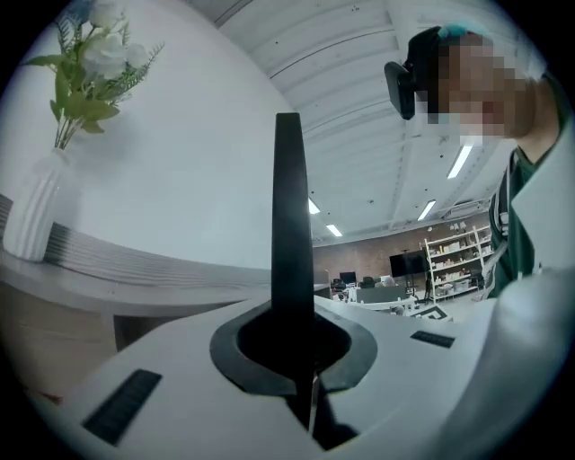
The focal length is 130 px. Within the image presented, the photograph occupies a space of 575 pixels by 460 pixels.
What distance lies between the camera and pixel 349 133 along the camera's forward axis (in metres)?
1.48

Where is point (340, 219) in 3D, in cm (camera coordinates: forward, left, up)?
(421.6, -171.9, 26.4)

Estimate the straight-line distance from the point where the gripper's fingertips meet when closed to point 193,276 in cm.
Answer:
22.5

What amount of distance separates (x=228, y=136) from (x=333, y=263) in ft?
19.18

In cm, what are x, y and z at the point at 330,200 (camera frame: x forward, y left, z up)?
(313.7, -103.6, 65.1)

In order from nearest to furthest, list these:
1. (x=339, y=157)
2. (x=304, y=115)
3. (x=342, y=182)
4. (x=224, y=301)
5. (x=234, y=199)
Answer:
(x=224, y=301) < (x=234, y=199) < (x=304, y=115) < (x=339, y=157) < (x=342, y=182)

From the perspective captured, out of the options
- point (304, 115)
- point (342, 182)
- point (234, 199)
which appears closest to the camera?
point (234, 199)

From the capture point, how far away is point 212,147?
1.060 ft

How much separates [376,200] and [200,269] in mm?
3816

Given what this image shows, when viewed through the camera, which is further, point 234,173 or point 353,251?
point 353,251

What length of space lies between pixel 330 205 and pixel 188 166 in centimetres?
338.2

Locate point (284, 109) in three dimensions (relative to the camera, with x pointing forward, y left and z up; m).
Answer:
(0.939, 0.023, 1.016)

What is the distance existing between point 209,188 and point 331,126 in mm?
1773

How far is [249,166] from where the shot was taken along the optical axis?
447mm

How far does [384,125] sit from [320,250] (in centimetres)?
521.3

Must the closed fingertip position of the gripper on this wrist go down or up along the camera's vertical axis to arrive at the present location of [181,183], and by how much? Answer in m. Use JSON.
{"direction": "up", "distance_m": 0.150}

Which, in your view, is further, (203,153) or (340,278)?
(340,278)

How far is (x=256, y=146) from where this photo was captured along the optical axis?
50.5 cm

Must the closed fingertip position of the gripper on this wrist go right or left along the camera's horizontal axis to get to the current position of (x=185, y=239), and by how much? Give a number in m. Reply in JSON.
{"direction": "left", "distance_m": 0.214}

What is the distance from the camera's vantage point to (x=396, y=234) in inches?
174.40

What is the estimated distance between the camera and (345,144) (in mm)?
1650

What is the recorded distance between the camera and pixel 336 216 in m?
3.94

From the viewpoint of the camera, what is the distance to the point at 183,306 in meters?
0.11

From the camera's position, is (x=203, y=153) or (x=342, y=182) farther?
(x=342, y=182)

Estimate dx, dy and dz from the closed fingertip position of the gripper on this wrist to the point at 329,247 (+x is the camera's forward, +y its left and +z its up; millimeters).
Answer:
(5638, -1842, -814)

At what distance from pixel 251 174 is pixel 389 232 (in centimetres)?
584.8

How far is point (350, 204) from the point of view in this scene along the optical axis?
327.1 cm
